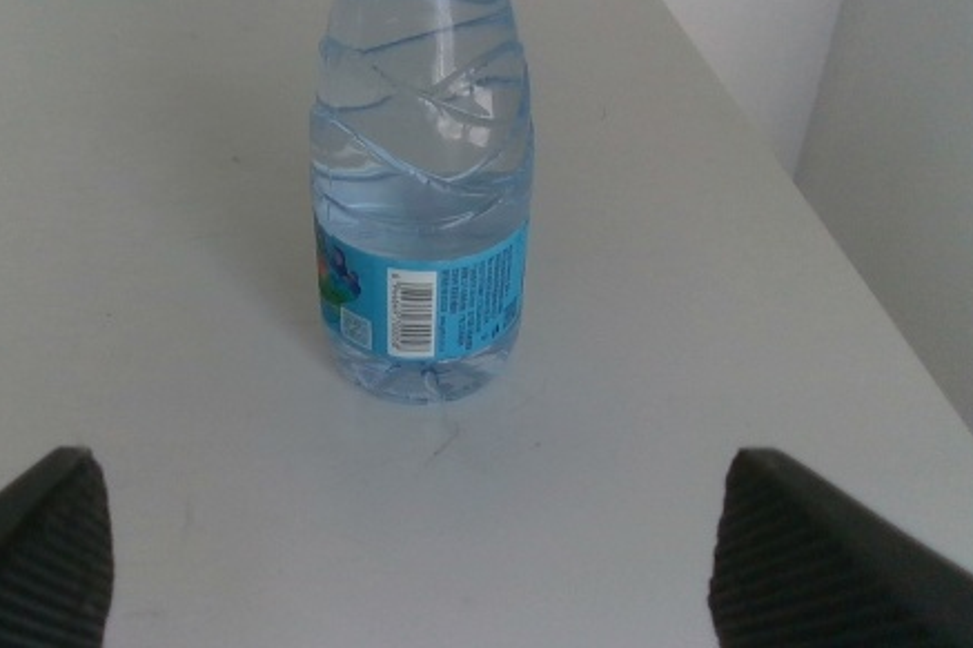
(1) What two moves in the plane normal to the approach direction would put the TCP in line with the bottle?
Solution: Approximately 1 cm right and 1 cm up.
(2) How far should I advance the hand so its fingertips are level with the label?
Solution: About 16 cm along the axis.
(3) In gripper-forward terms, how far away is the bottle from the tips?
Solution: Approx. 15 cm.
